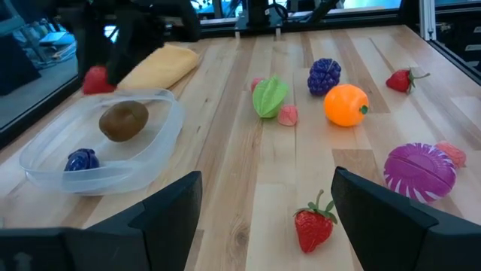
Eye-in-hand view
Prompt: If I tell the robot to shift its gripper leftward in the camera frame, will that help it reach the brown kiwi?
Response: yes

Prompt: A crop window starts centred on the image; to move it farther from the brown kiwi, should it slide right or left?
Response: right

